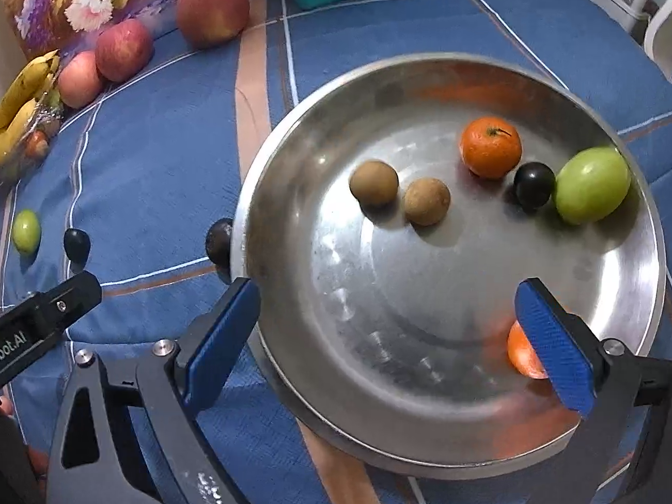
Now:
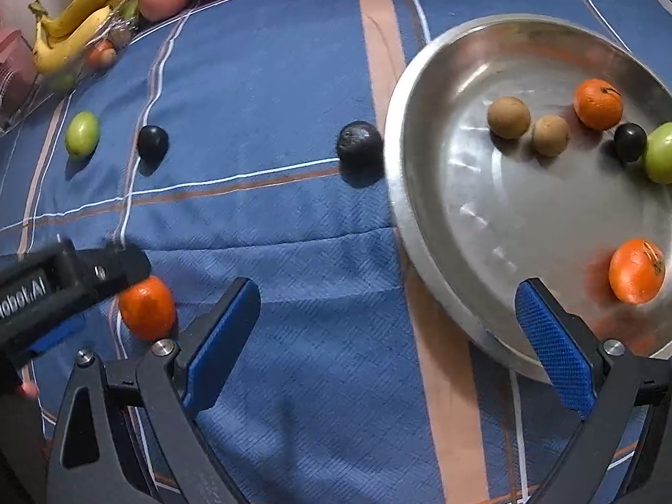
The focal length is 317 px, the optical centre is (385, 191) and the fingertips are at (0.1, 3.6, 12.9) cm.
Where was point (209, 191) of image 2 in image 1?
[122, 291]
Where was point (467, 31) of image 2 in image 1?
[320, 98]
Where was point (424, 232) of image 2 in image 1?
[270, 338]
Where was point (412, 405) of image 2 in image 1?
[308, 480]
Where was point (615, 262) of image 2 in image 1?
[511, 339]
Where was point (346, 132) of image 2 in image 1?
[211, 233]
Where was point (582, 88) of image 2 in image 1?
[467, 133]
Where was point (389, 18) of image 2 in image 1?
[260, 90]
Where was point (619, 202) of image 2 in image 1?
[525, 256]
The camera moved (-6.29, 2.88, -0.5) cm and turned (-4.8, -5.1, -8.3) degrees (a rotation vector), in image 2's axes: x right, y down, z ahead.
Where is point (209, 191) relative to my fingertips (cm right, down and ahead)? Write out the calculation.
Same point in image 1: (122, 291)
Lens distortion: too large to triangulate
Estimated depth ≈ 17.9 cm
Right of the camera ≈ -11.1 cm
Down from the camera ≈ 0.0 cm
Offset = (right, down, depth) - fingertips = (-11.1, 0.0, 17.9) - (0.1, 3.6, 12.9) = (-11.2, -3.6, 5.0) cm
Is that point where the fingertips would close? no
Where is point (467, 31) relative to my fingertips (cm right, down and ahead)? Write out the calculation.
Same point in image 1: (320, 98)
Lens distortion: too large to triangulate
Estimated depth ≈ 17.8 cm
Right of the camera ≈ 5.2 cm
Down from the camera ≈ -10.2 cm
Offset = (right, down, depth) - fingertips = (5.2, -10.2, 17.8) - (0.1, 3.6, 12.9) = (5.1, -13.8, 4.9) cm
Is that point where the fingertips would close? no
